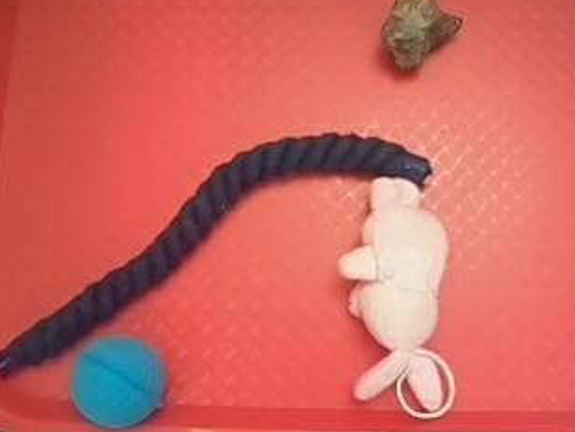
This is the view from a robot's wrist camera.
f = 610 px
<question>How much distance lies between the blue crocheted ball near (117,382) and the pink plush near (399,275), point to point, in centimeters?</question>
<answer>roughly 12.8 centimeters</answer>
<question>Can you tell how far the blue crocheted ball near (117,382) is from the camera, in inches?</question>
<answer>roughly 10.0 inches</answer>
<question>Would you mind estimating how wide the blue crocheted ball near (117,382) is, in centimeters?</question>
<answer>roughly 3.8 centimeters</answer>
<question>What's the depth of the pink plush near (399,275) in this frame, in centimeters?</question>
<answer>roughly 26.9 centimeters</answer>
